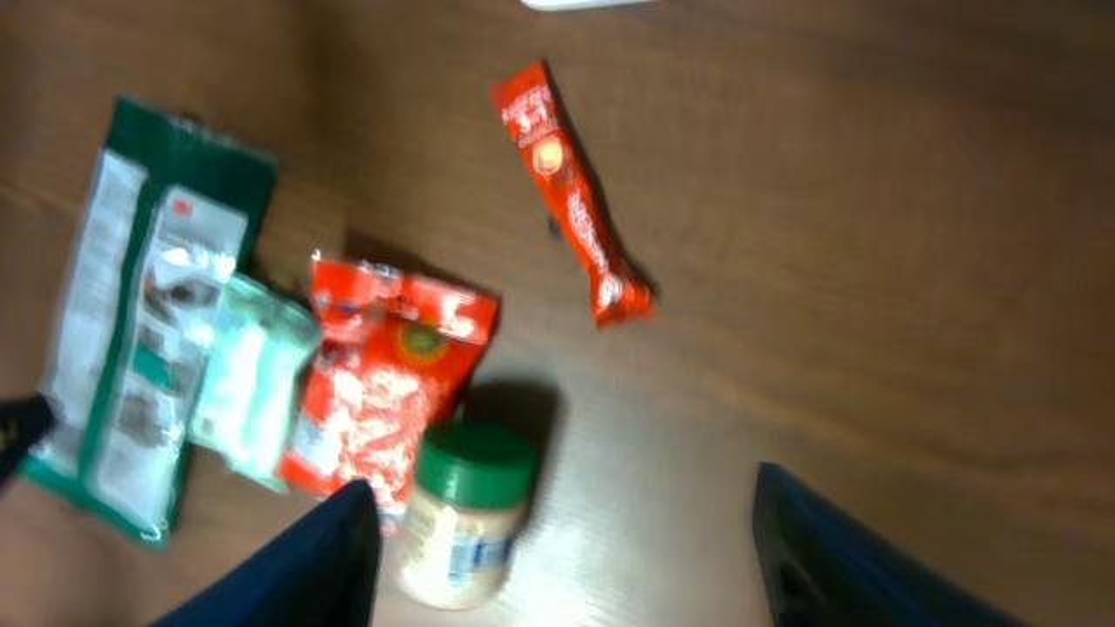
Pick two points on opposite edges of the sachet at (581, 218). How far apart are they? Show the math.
True size ≈ 15.3 cm
Edge pixels: (514, 78), (629, 318)
Apparent size = √((629 − 514)² + (318 − 78)²) = 266 px
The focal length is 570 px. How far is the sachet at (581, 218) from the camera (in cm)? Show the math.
Depth = focal length × true size ÷ apparent size = 570 × 15.3 ÷ 266 = 32.8 cm
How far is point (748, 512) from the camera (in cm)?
32.3
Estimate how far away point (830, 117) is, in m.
0.292
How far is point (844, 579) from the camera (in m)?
0.065
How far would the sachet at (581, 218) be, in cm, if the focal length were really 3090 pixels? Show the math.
Depth = focal length × true size ÷ apparent size = 3090 × 15.3 ÷ 266 = 177.7 cm
